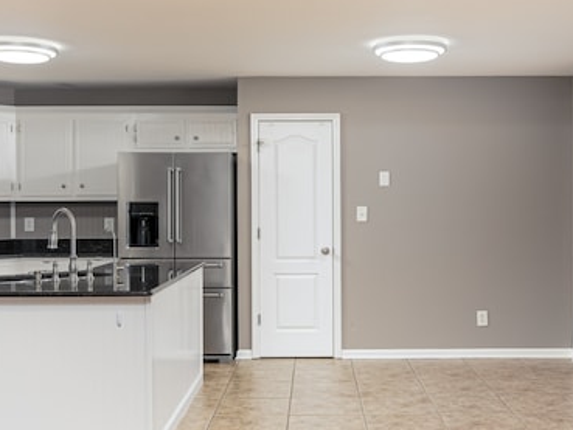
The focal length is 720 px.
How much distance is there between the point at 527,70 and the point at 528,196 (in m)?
1.00

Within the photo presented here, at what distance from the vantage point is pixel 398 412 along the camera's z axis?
4.28 meters

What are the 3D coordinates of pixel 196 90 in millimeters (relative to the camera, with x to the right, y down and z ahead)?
(-802, -1110, 6407)

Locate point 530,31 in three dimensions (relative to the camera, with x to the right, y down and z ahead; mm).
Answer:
(1459, -1096, 4209)

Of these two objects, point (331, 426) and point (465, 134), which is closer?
point (331, 426)

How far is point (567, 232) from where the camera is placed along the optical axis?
5.70 meters

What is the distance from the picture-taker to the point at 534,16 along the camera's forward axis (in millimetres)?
3847

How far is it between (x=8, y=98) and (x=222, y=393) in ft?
11.2

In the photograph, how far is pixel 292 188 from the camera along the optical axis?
5808 mm

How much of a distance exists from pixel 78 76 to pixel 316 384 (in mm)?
3044

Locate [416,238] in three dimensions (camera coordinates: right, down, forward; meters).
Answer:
(1.06, 0.19, 5.75)

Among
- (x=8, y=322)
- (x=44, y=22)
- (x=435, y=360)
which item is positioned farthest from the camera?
(x=435, y=360)

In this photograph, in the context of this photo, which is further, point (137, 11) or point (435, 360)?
point (435, 360)

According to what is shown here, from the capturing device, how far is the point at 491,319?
5.74m

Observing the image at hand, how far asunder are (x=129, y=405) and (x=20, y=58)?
8.01 feet

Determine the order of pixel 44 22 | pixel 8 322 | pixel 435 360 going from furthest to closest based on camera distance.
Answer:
pixel 435 360, pixel 44 22, pixel 8 322

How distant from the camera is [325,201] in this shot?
5.79 m

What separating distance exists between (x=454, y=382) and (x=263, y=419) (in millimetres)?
1525

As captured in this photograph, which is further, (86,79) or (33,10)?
(86,79)

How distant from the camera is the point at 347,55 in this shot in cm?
487

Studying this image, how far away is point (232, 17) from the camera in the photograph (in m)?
3.90

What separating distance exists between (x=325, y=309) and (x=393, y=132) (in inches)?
60.4

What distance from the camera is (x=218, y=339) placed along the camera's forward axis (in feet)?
18.7
